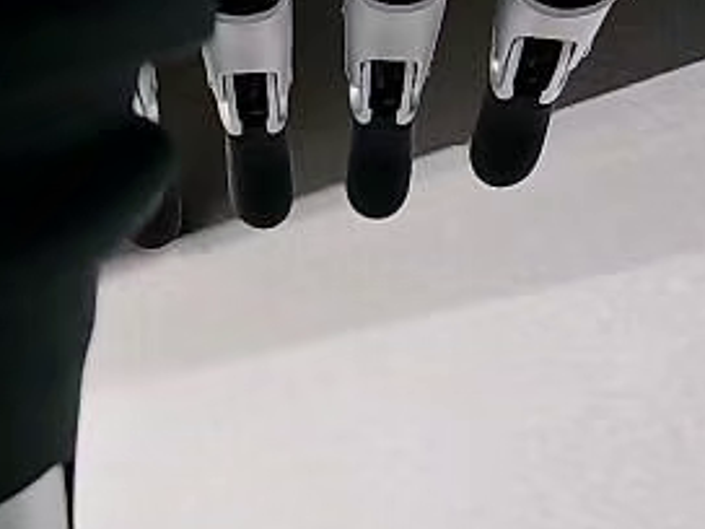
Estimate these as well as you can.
farther from camera (the spot at (628, 442) vs the spot at (154, 509)): the spot at (154, 509)
depth reading for the spot at (221, 237): 48.0 in
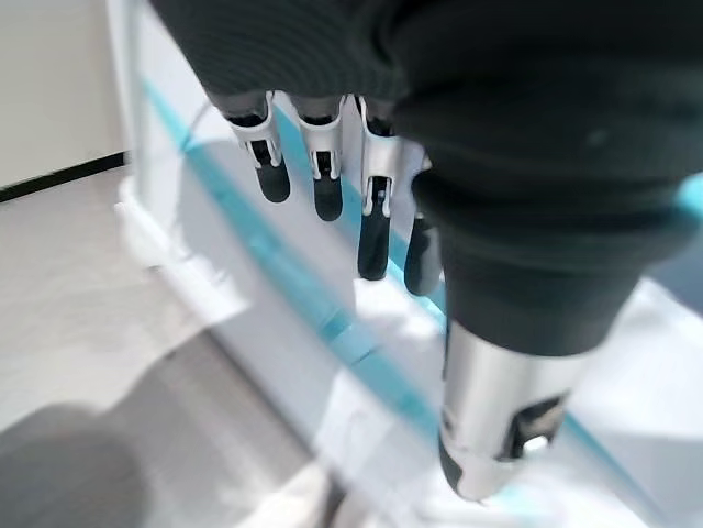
farther from camera (the spot at (301, 334) vs the spot at (18, 380)): the spot at (18, 380)
depth reading for the spot at (67, 151): 24.7 in
